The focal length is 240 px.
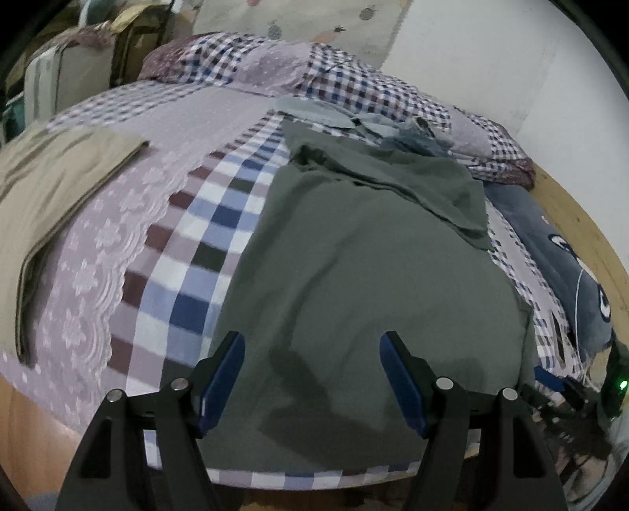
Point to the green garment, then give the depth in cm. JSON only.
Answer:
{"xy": [354, 275], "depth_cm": 20.4}

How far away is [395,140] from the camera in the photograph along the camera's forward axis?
1.582ft

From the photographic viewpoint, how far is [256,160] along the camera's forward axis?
0.276 metres

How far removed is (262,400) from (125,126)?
1.493 ft

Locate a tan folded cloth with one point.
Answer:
(51, 189)

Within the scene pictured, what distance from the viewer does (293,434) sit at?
14.0 centimetres

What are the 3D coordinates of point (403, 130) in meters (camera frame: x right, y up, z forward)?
(0.283, 0.428, 0.604)

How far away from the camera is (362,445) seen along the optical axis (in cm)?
14.8

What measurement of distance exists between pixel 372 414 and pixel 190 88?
2.754 feet

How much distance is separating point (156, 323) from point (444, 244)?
0.331 meters

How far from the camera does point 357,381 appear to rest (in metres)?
0.161

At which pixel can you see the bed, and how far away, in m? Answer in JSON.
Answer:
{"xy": [189, 252], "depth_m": 0.168}

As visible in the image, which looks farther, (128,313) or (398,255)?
(398,255)

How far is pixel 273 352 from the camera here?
15.3 cm

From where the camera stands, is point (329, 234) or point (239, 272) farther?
point (329, 234)

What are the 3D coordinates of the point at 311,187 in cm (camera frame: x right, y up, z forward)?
(0.3, 9.4, 25.9)

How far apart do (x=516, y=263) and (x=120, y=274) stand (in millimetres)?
827

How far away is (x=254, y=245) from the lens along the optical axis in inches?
7.16

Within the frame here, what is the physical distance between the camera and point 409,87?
774 millimetres

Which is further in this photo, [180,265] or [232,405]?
[180,265]
